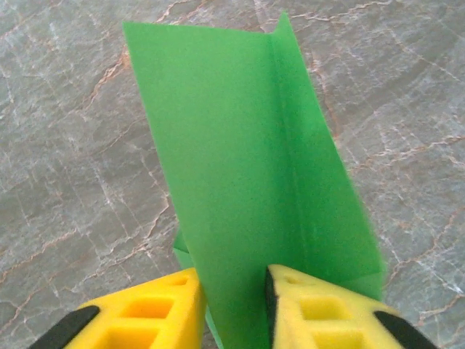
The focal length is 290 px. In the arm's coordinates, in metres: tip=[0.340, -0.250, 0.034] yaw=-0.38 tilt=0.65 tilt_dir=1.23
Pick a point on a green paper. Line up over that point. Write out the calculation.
Green paper: at (264, 195)
Where the gripper would land: (232, 281)
Offset right in the picture ≈ 0.011 m
Offset up in the picture ≈ 0.028 m
Picture right, in the arm's axes = (cos(yaw), sin(yaw)) = (cos(-0.38), sin(-0.38)) = (0.929, -0.371)
Picture up, in the arm's axes = (-sin(yaw), cos(yaw)) = (0.371, 0.929)
Move = offset right · picture right + offset up · picture up = 0.011 · (0.929, -0.371) + 0.028 · (0.371, 0.929) = (0.021, 0.022) m
Target = tip + move = (0.340, -0.250) + (0.021, 0.022) = (0.361, -0.228) m
Distance to move = √(0.021² + 0.022²) = 0.030 m
Already lined up (within 0.02 m)? 0.030 ≥ 0.02, so no
